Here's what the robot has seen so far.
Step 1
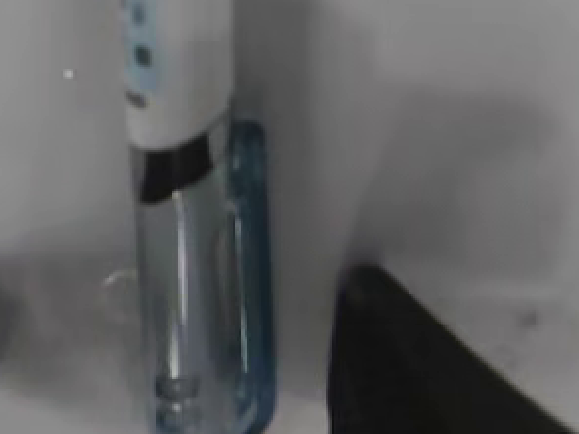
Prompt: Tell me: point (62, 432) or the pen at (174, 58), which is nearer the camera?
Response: The pen at (174, 58) is nearer the lens.

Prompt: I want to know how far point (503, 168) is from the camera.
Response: Depth: 0.11 m.

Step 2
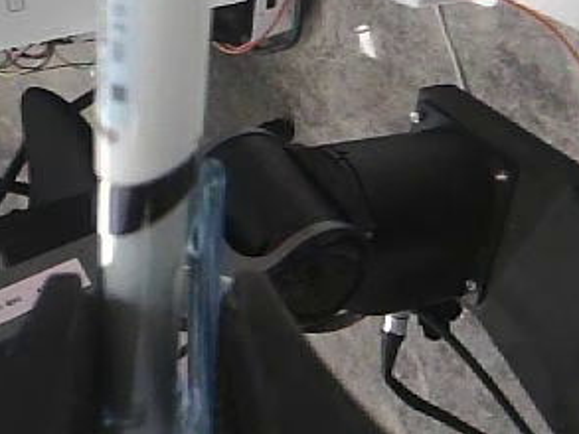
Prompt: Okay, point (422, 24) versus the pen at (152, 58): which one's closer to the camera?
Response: That's the pen at (152, 58).

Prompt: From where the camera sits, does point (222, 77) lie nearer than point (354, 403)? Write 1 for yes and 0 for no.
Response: 0

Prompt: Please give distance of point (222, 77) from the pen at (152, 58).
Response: I get 2.27 m.

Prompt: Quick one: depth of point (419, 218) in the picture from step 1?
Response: Looks like 0.12 m.

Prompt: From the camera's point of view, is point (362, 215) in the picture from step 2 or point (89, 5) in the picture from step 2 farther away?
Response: Point (89, 5) in the picture from step 2 is farther.

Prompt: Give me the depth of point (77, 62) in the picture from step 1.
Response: Somewhere near 0.10 m.

